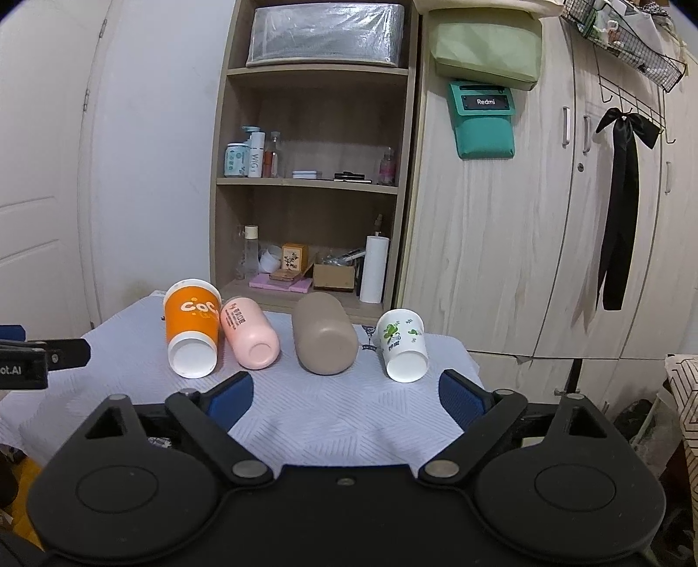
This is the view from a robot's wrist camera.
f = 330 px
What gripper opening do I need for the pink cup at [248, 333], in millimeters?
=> about 56 mm
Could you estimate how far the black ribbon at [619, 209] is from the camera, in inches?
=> about 19.6 in
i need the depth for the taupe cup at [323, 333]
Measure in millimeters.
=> about 362 mm
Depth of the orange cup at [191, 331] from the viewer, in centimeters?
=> about 33.3 cm
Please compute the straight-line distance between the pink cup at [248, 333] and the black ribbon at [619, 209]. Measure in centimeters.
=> about 75.5 cm
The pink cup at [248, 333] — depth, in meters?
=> about 0.358 m
